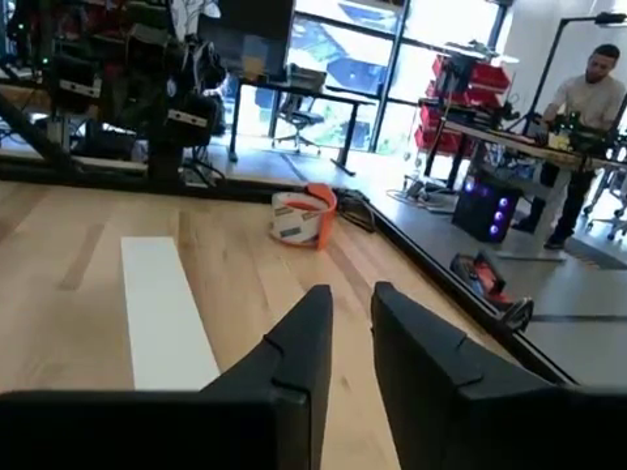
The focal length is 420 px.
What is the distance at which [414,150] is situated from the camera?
393.3 cm

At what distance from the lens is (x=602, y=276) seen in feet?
9.452

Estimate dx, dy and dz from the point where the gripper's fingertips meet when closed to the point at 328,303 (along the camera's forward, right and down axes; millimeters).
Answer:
(-17, -10, -4)

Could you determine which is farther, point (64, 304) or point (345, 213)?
point (345, 213)

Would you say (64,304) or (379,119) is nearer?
(64,304)

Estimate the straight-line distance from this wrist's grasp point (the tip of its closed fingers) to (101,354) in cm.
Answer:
33.1

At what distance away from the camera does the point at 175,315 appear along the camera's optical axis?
41.9 centimetres

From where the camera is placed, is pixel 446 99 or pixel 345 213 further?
pixel 446 99

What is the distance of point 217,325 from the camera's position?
1.403 ft

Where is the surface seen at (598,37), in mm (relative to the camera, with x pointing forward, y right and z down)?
(3171, 2185, -1514)

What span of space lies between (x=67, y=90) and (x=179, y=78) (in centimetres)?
13.6

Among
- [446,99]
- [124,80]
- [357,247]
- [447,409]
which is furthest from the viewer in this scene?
[446,99]

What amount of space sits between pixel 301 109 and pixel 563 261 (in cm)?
239.0

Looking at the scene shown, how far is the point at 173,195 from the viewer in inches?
28.68

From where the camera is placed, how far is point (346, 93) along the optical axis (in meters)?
3.719

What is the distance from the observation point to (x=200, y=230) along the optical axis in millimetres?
622

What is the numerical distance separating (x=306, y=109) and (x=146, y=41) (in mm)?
3256

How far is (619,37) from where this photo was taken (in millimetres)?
3028

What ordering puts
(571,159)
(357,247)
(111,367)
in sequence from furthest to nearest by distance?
(571,159), (357,247), (111,367)

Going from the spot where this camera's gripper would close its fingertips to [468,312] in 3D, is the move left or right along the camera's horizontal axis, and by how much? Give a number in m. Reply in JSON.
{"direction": "right", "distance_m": 0.183}

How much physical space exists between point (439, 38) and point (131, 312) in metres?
4.135

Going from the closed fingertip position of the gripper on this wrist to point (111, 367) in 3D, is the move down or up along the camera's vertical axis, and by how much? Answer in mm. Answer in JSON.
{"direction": "down", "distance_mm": 91}

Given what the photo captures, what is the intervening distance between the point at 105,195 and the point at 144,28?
0.284 m

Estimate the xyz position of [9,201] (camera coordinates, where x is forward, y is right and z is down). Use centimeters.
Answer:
(60.8, -43.1, -4.7)

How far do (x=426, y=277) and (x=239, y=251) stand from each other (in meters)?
0.268

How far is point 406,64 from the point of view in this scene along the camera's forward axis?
3.872 m

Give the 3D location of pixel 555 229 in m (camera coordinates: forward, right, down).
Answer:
(3.303, 1.920, -0.046)
